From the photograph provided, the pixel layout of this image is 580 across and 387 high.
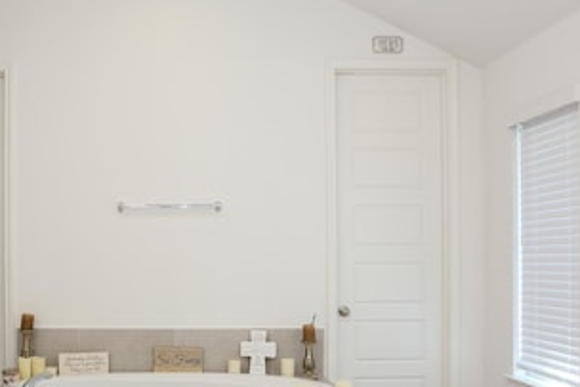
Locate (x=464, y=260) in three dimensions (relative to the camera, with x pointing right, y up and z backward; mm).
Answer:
(995, -407, -3890)

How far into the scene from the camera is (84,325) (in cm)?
343

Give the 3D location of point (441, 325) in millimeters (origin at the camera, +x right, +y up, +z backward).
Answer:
(880, -792, -3865)

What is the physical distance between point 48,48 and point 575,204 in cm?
286

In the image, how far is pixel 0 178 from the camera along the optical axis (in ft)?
11.5

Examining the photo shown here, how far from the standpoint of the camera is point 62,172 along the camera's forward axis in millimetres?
3508

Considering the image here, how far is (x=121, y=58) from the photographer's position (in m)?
3.65

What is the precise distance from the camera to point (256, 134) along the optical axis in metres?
3.74

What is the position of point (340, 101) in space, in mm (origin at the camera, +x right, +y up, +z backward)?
(275, 527, -3932)

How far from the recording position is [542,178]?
11.2ft

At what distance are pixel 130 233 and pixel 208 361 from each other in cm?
87

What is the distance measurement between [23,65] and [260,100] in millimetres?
1396

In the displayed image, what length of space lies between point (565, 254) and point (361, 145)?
4.15 feet

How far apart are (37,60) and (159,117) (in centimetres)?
79

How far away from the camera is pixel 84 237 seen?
3.49 m

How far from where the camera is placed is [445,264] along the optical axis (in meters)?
3.89

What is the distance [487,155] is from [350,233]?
88cm

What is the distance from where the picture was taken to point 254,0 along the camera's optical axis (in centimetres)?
381
